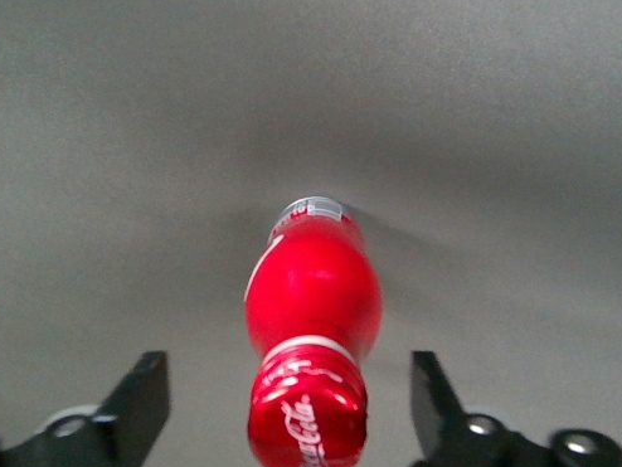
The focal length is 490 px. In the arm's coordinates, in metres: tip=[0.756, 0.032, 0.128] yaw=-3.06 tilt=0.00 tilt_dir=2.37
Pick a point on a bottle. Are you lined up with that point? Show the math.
Bottle: at (312, 298)
Spot straight below the gripper: (283, 366)
Offset right in the picture ≈ 0.010 m
Offset up in the picture ≈ 0.027 m
Picture right, in the arm's axes = (cos(yaw), sin(yaw)) = (cos(-3.06), sin(-3.06)) = (-0.997, -0.082)
Picture up, in the arm's axes = (-sin(yaw), cos(yaw)) = (0.082, -0.997)
Move = offset right * picture right + offset up * picture up = 0.010 * (-0.997, -0.082) + 0.027 * (0.082, -0.997) = (-0.008, -0.028) m
Target = tip + move = (0.756, 0.032) + (-0.008, -0.028) = (0.748, 0.004) m
Distance to move = sqrt((-0.008)^2 + (-0.028)^2) = 0.029 m
Lined up (within 0.02 m)? 0.029 >= 0.02, so no
